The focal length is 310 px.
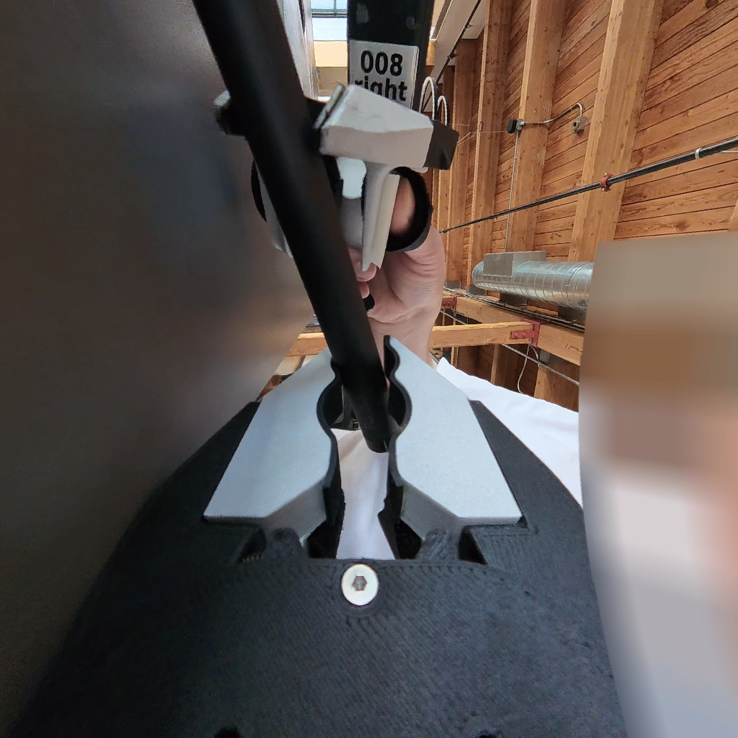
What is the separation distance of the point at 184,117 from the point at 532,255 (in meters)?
3.548

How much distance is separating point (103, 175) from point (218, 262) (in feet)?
0.164

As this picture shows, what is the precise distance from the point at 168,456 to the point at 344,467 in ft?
0.561

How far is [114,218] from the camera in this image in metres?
0.060

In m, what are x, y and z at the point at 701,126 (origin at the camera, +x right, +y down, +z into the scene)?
(2.146, -1.567, 1.999)

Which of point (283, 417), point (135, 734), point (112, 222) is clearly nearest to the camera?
point (135, 734)

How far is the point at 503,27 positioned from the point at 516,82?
2.480 feet

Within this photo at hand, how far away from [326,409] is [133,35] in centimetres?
10.1

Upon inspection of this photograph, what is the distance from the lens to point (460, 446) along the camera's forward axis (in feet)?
0.260

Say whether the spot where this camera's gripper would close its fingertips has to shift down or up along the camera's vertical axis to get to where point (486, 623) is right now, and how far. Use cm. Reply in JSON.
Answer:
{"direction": "down", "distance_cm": 5.2}

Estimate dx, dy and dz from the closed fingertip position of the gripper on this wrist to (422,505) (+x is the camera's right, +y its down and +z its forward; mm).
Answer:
(12, 44, -85)

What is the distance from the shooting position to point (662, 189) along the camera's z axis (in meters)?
2.273

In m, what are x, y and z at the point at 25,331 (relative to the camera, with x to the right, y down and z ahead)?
(-0.047, -0.005, 0.043)

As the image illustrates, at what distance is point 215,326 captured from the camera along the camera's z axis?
103 mm

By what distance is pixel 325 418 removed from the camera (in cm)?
9.9

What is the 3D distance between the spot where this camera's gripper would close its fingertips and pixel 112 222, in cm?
10.6

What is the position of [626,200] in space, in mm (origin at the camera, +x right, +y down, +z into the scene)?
(2138, -1404, 2573)

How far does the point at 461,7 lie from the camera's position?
4.142 m

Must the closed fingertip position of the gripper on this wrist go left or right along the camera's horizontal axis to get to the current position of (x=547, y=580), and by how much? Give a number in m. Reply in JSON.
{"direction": "right", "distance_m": 0.032}

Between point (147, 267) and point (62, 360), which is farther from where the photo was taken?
point (147, 267)

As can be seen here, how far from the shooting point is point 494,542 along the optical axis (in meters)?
0.060

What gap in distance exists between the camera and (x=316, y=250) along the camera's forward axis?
0.087 metres

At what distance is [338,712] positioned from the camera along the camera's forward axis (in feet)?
0.126

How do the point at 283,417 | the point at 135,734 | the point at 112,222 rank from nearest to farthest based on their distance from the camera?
the point at 135,734, the point at 112,222, the point at 283,417

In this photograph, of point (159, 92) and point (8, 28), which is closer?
point (8, 28)

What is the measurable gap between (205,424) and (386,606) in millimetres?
71
